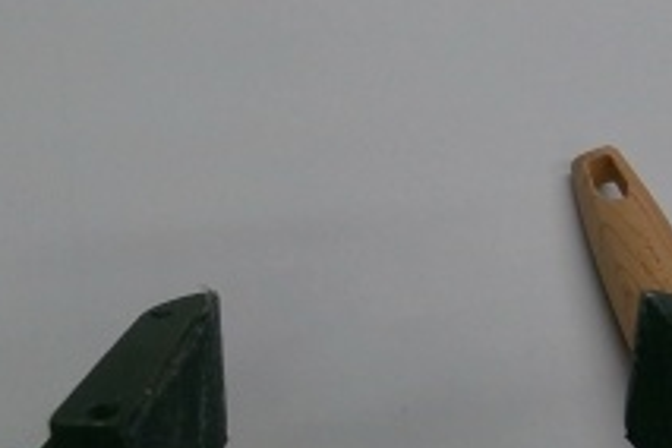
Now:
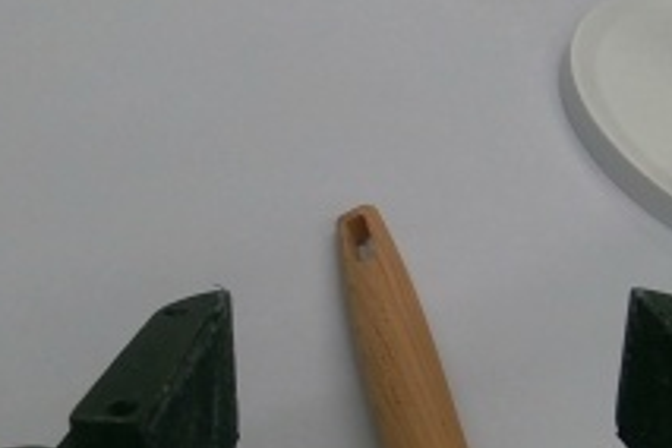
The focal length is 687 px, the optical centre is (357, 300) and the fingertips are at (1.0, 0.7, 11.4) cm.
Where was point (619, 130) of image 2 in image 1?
out of view
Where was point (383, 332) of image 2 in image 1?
[654, 271]
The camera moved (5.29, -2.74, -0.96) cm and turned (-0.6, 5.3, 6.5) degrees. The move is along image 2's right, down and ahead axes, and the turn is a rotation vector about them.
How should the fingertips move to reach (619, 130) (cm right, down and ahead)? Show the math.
Match in image 1: out of view, so can't triangulate
Estimated depth ~ 29.0 cm
Right of the camera = (x - centre x) * depth / focal length = (619 - 357) * 29.0 / 687 = 11.1 cm
Down from the camera = (y - centre y) * depth / focal length = (130 - 300) * 29.0 / 687 = -7.2 cm
Offset = (right, down, depth) - fingertips = (11.1, -7.2, 29.0) - (1.0, 0.7, 11.4) = (10.1, -7.9, 17.6) cm
Between the fingers? no
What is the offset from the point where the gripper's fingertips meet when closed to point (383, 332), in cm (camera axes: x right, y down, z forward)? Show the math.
Match in image 1: (654, 271)
Lens distortion: small
Corrected for the turn = (654, 271) rotated by (0.6, -5.3, -6.5) degrees = (576, 236)
Parallax in x = 576 - 383 = 193 px
Pixels from centre = 576 - 357 = 219 px
Depth = (focal length * move right - pixels from centre * move ahead) / parallax = (687 * 5.29 - 219 * (-0.96)) / 193 = (3634.23 - (-210.24)) / 193 = 3844.47 / 193 = 19.9 cm
Right of the camera = (x - centre x) * depth / focal length = (383 - 357) * 19.9 / 687 = 0.8 cm
Down from the camera = (y - centre y) * depth / focal length = (332 - 300) * 19.9 / 687 = 0.9 cm
Offset = (right, down, depth) - fingertips = (0.8, 0.9, 19.9) - (1.0, 0.7, 11.4) = (-0.2, 0.2, 8.5) cm
Between the fingers? no
